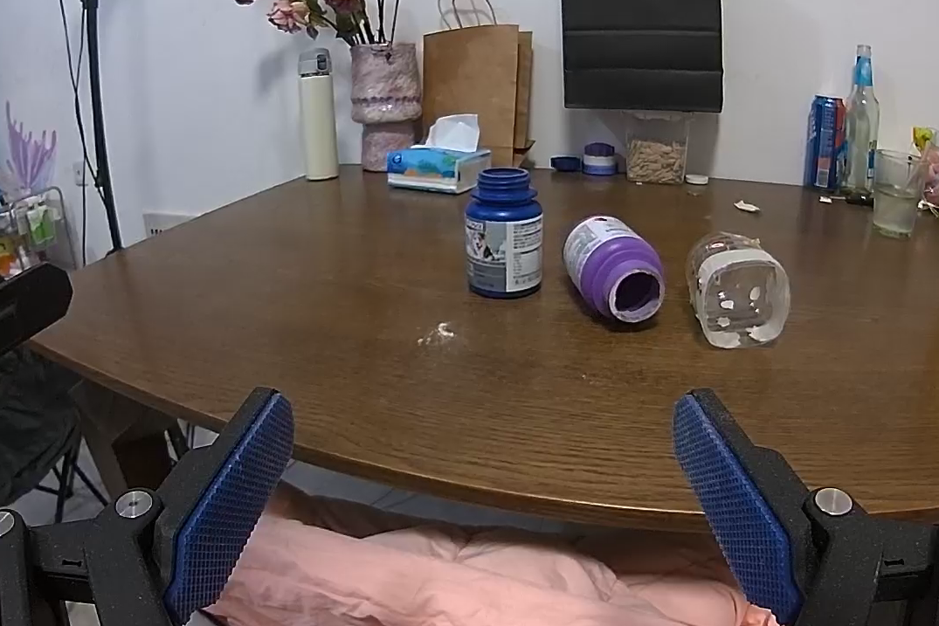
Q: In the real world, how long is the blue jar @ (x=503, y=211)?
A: 10.3 centimeters, roughly.
